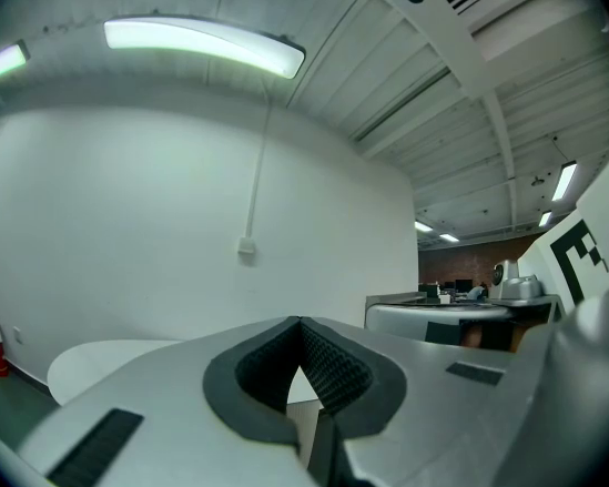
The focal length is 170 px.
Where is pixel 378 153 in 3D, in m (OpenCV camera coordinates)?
(0.892, -1.057, 1.746)

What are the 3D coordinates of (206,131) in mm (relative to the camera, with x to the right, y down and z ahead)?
(-649, -749, 879)

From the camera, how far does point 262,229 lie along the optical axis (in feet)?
3.327

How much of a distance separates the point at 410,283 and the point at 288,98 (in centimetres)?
226.9

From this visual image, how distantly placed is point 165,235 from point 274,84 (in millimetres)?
1353

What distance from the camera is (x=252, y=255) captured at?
0.968 metres

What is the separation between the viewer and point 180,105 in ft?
2.577

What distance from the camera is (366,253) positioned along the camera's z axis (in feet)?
4.690

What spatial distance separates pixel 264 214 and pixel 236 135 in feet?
1.991

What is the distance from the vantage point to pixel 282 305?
1023mm

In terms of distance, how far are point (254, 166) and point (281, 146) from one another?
291mm

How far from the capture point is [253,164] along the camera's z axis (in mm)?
1022

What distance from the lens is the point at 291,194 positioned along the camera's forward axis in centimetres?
113.4

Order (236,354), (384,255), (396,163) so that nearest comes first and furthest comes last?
(236,354), (384,255), (396,163)

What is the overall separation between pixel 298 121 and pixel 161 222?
4.319 ft

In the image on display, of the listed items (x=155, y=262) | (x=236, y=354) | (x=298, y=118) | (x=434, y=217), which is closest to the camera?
(x=236, y=354)

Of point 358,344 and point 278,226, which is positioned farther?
point 278,226

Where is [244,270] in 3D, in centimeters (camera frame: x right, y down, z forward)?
(-35.0, 15.9, 93.8)

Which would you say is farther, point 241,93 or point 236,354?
point 241,93

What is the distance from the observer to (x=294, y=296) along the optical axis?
1.068 m

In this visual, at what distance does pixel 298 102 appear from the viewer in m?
1.175

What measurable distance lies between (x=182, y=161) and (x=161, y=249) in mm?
539

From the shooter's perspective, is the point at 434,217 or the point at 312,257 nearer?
the point at 312,257
